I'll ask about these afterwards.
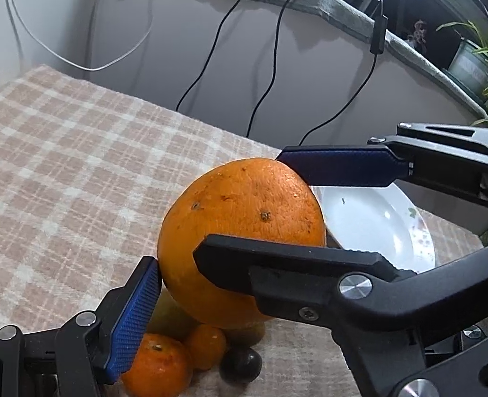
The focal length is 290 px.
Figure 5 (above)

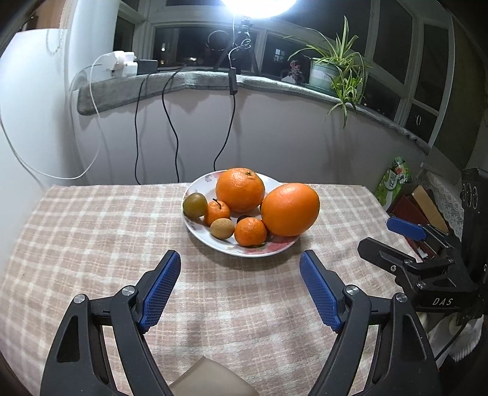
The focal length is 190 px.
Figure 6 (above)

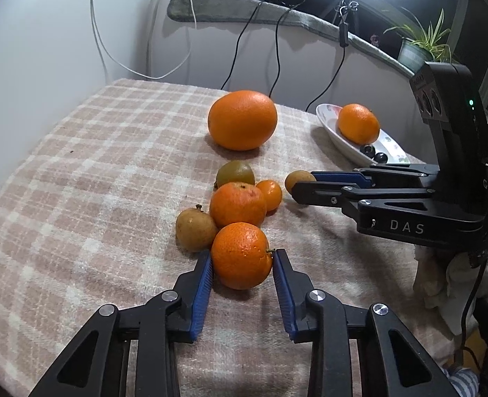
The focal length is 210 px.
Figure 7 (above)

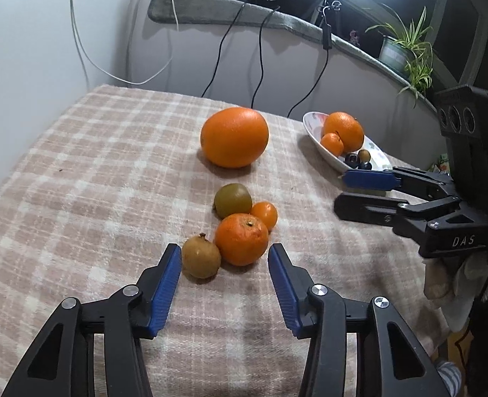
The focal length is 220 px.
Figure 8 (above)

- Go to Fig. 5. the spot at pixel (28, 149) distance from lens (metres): 0.199
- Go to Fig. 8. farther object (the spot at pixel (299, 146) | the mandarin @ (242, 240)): spot at pixel (299, 146)
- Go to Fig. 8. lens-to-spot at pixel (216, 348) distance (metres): 0.111
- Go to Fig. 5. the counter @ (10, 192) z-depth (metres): 0.167
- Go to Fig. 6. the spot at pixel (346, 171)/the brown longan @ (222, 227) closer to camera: brown longan @ (222, 227)
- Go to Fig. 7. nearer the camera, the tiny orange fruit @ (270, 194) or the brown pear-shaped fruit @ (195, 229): brown pear-shaped fruit
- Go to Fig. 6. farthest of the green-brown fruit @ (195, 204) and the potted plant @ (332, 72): potted plant
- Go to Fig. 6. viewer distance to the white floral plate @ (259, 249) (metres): 0.221
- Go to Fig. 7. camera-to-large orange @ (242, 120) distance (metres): 0.191
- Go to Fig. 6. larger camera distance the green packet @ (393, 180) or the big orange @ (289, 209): green packet
